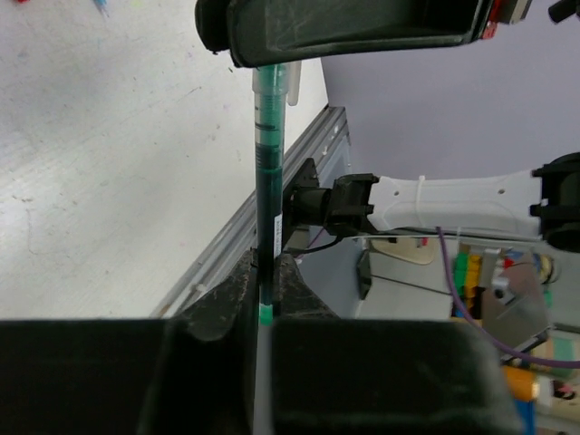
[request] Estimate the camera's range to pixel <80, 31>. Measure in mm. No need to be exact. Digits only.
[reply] 267
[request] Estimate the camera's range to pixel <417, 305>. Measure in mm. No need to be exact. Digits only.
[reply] 2639
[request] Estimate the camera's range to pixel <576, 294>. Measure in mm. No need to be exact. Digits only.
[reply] 2431
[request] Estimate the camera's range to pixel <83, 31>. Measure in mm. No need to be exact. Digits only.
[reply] 269
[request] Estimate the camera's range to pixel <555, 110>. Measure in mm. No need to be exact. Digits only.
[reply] 597
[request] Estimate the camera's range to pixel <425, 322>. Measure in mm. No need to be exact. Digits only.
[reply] 35
